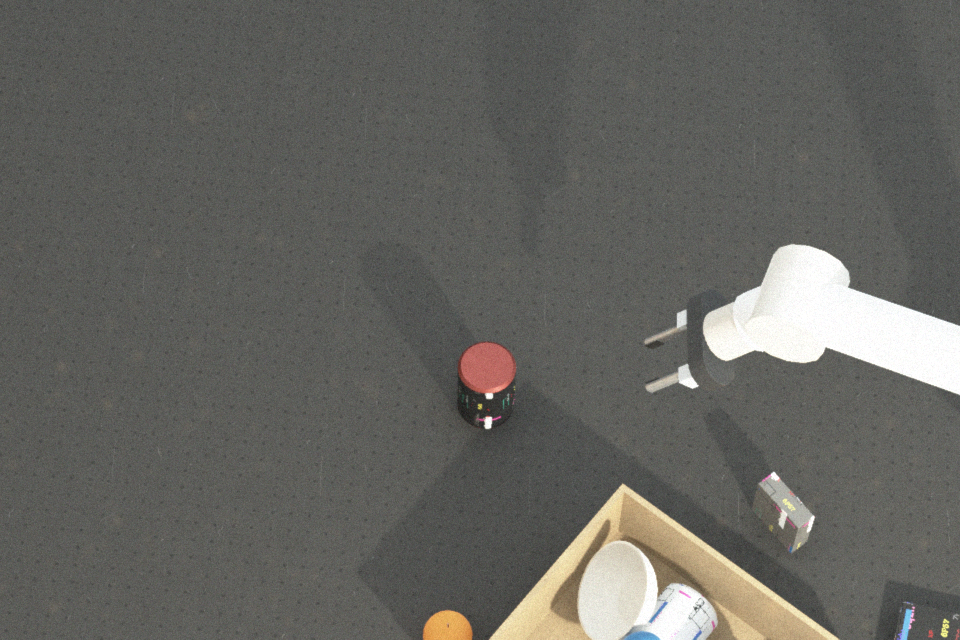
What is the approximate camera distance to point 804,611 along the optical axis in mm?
3326

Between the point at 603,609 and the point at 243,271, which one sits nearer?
the point at 603,609

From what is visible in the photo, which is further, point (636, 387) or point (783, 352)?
point (636, 387)

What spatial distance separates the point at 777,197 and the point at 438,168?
1.518 feet

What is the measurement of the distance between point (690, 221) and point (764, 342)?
0.462 metres

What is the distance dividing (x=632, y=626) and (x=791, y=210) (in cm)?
70.2

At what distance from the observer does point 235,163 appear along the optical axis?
3626 millimetres

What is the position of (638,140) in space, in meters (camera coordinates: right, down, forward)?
(0.218, -0.246, 3.652)

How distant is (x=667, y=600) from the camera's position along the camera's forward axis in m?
3.251

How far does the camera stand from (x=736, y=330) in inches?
125.43

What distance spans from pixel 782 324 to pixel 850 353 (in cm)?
8.7

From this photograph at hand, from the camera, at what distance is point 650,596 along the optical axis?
319.4 centimetres

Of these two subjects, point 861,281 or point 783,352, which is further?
point 861,281

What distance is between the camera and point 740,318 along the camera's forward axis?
124.96 inches

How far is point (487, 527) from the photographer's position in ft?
11.070

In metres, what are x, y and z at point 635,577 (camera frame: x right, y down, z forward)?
(0.191, 0.317, 3.272)

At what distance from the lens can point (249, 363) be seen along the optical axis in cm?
348.1
